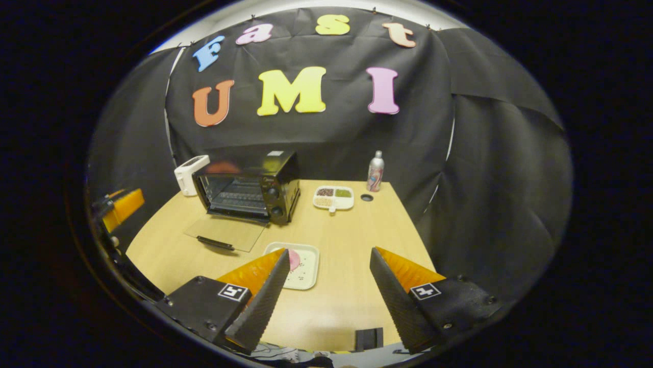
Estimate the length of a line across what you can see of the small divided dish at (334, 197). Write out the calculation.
Real size ≈ 15.9 cm
Edges: (313, 197), (353, 200)
Apparent size = √((353 − 313)² + (200 − 197)²) = 40 px
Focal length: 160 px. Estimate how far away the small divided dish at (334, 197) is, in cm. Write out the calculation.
Depth = focal length × real size ÷ apparent size = 160 × 15.9 ÷ 40 = 63.6 cm
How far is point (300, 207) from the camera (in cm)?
61.0
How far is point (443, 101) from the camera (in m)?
0.583
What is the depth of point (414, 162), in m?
0.768
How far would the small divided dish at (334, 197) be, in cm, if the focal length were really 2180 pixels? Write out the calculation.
Depth = focal length × real size ÷ apparent size = 2180 × 15.9 ÷ 40 = 866.5 cm
